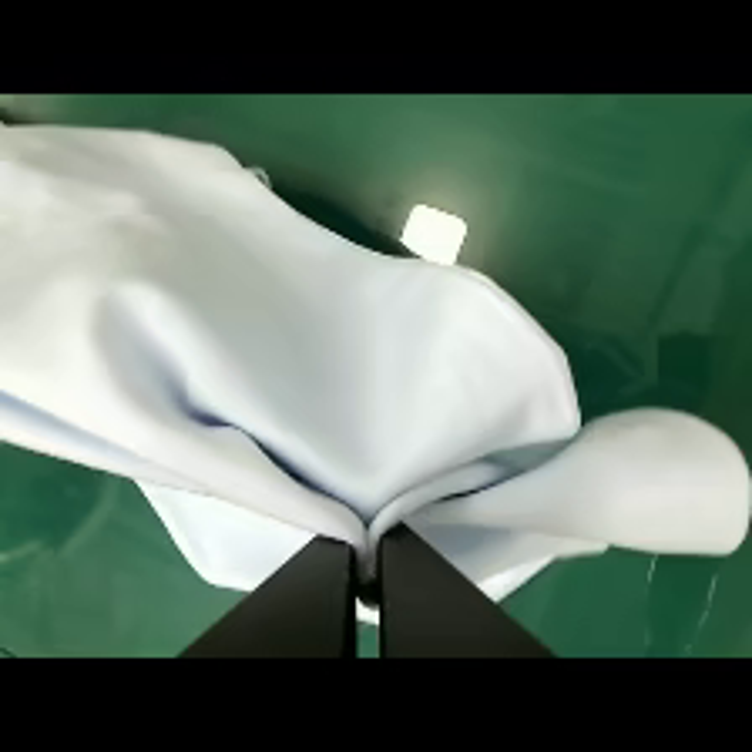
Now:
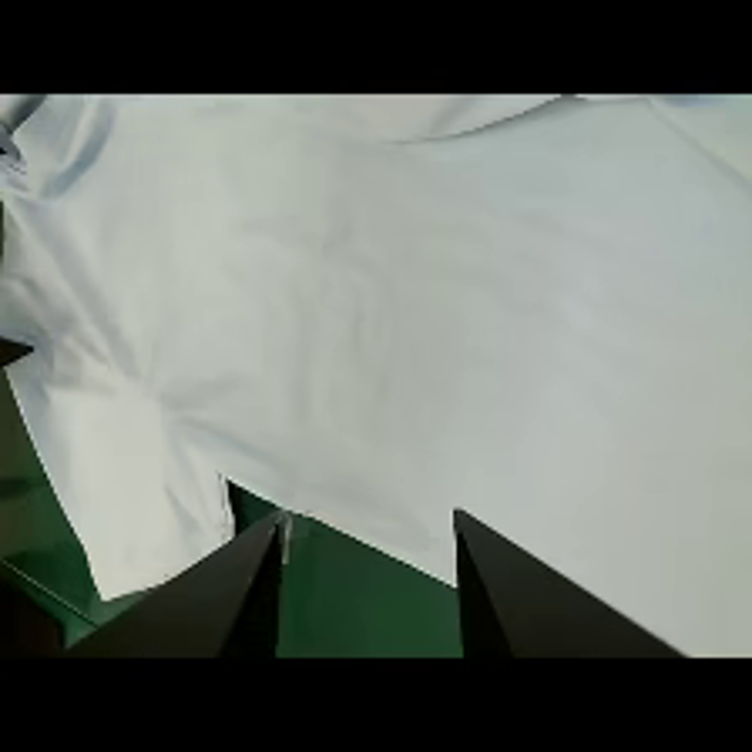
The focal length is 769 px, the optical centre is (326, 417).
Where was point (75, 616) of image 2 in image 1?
out of view
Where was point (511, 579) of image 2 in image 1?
on the gripper
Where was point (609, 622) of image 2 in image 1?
on the gripper
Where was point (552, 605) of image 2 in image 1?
on the gripper
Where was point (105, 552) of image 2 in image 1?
out of view
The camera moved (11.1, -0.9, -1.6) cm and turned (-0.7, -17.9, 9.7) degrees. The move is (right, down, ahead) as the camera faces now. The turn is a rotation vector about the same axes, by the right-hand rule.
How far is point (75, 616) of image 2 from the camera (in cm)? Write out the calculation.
Match in image 1: out of view, so can't triangulate
Depth ~ 61.7 cm
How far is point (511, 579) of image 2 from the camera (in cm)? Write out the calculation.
Match in image 1: it moves with the camera, so can't triangulate
Depth ~ 12.7 cm
